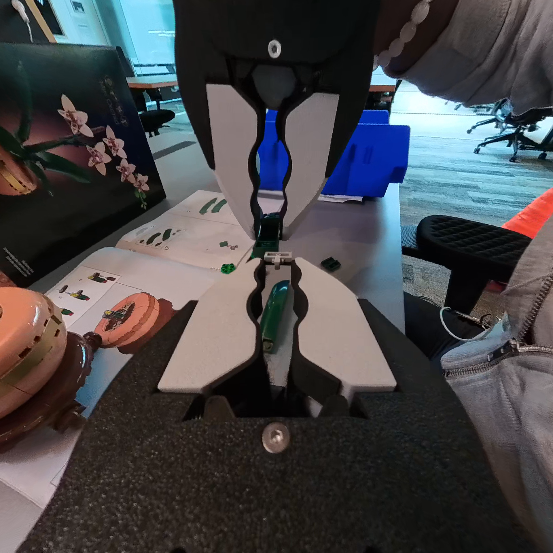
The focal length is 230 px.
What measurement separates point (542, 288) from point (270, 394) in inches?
7.31

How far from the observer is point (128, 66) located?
2454 mm

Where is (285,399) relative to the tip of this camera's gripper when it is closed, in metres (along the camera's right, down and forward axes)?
(0.006, 0.093, 0.013)

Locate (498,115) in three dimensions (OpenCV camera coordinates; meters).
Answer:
(2.826, -2.056, 2.954)

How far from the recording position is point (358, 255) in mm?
280

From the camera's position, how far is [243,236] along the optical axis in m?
0.312

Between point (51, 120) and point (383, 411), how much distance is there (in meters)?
0.365

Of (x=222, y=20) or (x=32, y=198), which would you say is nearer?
(x=222, y=20)

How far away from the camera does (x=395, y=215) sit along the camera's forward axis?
0.351 metres

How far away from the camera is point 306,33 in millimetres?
100

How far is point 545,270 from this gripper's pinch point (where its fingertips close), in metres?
0.168

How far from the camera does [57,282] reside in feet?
0.825

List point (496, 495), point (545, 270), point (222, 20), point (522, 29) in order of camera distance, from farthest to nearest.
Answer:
point (522, 29) > point (545, 270) > point (222, 20) > point (496, 495)

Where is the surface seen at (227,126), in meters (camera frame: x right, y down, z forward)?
(-0.026, -0.081, 0.125)

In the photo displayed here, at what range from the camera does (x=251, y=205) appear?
0.502 feet

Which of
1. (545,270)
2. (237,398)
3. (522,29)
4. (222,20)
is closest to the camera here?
(237,398)

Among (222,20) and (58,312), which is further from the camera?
(58,312)

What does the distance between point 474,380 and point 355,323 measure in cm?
18.4

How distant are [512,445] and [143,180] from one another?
0.479 metres

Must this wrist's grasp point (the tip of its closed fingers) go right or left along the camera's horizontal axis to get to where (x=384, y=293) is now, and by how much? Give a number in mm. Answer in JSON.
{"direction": "right", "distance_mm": 108}

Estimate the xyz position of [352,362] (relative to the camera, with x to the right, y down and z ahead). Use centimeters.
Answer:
(2.3, 2.6, 6.9)

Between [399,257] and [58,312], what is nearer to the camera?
[58,312]

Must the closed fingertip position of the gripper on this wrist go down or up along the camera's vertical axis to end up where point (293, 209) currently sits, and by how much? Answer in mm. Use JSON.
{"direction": "up", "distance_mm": 35}

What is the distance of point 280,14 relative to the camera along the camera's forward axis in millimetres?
97

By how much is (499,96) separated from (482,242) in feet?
0.690

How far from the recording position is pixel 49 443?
14.2 centimetres

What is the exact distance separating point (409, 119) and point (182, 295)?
5138mm
